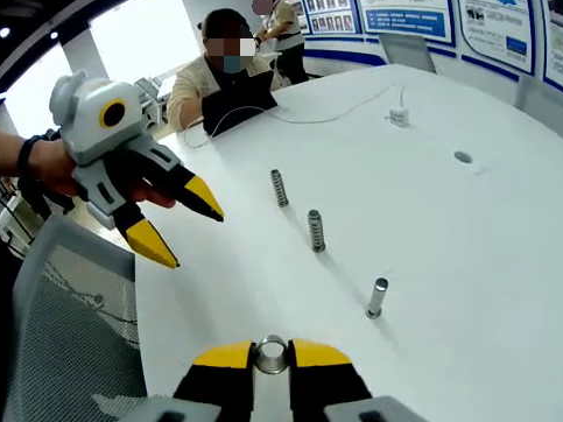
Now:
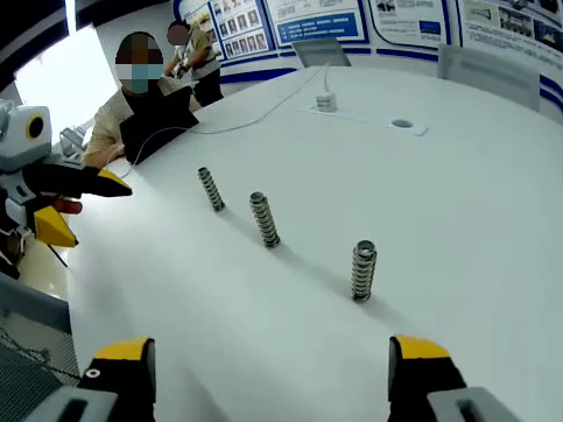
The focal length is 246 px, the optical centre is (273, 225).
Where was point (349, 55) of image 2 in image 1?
[434, 55]
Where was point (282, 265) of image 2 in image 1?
[323, 269]
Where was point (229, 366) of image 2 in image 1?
[261, 337]
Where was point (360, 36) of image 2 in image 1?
[447, 38]
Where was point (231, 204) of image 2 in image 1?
[294, 203]
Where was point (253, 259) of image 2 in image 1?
[301, 259]
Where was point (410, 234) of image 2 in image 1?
[430, 273]
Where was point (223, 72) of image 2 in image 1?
[307, 46]
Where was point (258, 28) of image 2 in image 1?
[346, 9]
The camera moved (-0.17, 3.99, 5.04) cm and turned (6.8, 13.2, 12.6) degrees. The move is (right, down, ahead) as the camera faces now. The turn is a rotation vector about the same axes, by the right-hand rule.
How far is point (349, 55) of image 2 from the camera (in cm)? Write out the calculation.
Match in image 1: (434, 55)
Lens distortion: too large to triangulate
Depth ~ 185.7 cm
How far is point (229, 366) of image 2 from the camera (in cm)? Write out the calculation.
Match in image 1: (261, 337)
Lens distortion: too large to triangulate
Depth ~ 16.0 cm
